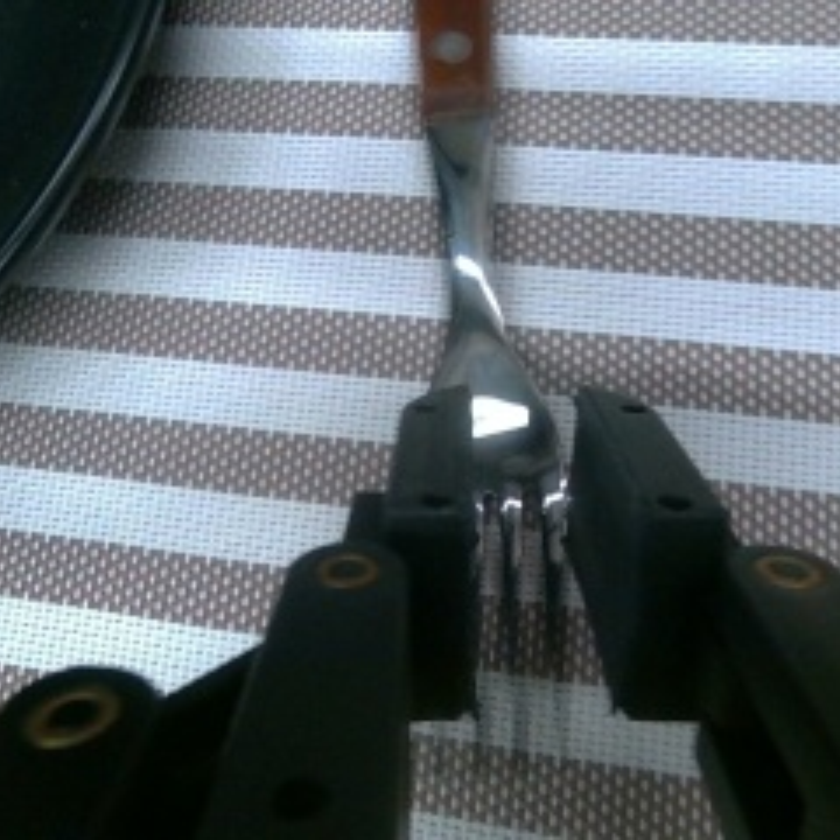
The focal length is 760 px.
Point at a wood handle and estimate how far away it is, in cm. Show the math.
Pixel: (456, 54)
Endpoints: (422, 61), (492, 57)
Span in pixels = √((492 − 422)² + (61 − 57)²) = 70 px
True span ≈ 1.3 cm
Distance = focal length × true span ÷ span in pixels = 760 × 1.3 ÷ 70 = 14.1 cm
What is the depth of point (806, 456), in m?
0.121
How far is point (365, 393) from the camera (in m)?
0.132
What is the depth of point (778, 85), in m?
0.133
